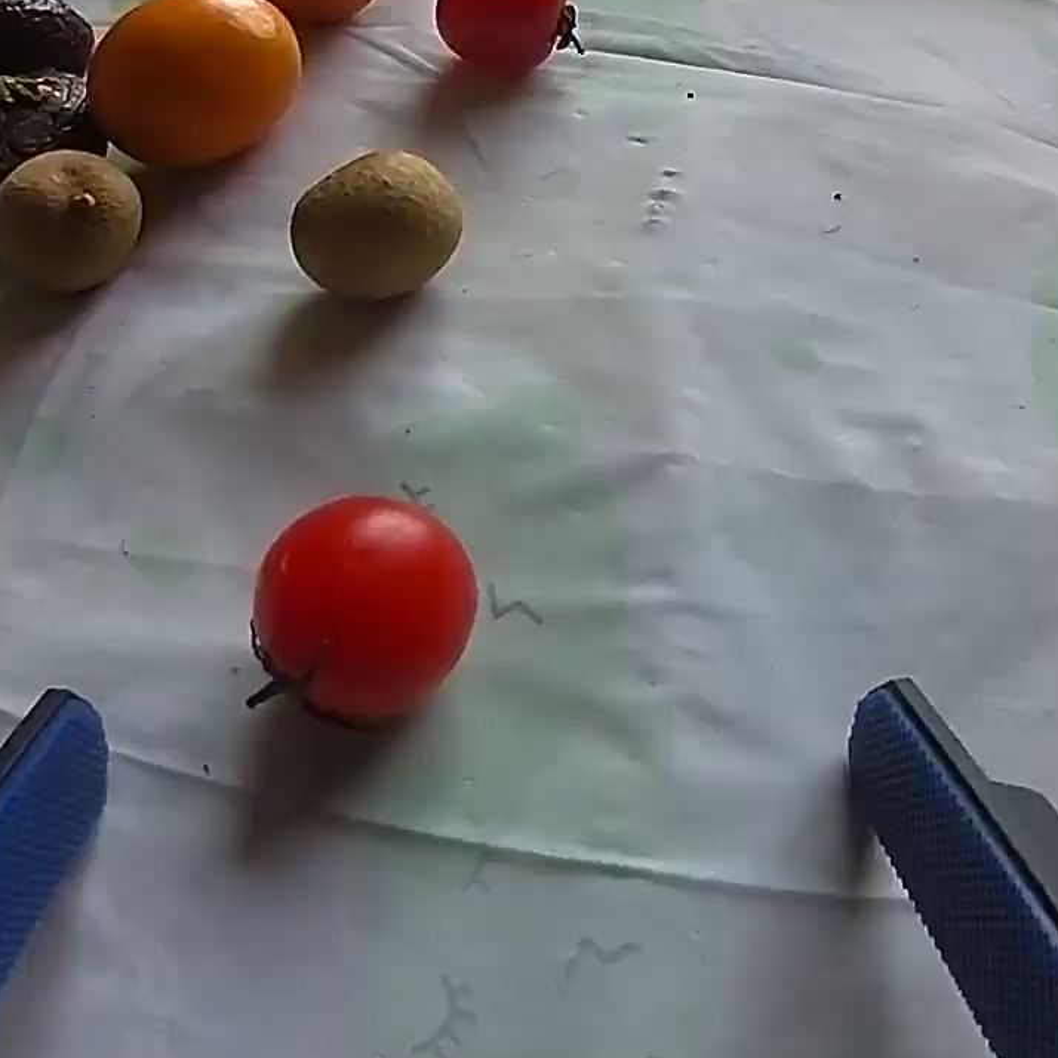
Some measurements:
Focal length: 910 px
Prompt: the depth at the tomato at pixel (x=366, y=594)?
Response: The range from the camera to the tomato at pixel (x=366, y=594) is 10.1 cm.

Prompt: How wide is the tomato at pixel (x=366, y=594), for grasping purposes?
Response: The real width of the tomato at pixel (x=366, y=594) is roughly 2.6 cm.

